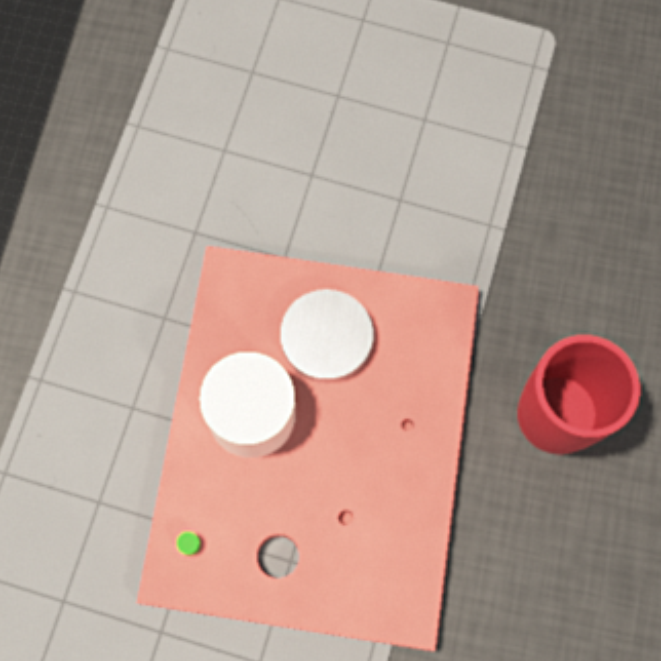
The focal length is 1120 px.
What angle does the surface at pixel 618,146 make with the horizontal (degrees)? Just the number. 0
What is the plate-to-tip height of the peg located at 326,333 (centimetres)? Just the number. 1.2
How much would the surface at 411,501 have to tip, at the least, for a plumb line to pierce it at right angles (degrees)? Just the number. 0
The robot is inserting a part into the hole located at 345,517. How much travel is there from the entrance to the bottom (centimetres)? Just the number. 0.9
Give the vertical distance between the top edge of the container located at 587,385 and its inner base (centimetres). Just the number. 6.4
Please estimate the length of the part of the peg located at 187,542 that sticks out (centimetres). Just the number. 1.0
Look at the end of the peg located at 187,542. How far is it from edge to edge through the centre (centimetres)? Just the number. 1.1
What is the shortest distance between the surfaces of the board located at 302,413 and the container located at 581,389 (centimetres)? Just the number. 2.8
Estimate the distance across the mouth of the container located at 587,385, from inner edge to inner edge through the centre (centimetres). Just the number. 4.4
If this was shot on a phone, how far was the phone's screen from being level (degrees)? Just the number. 16
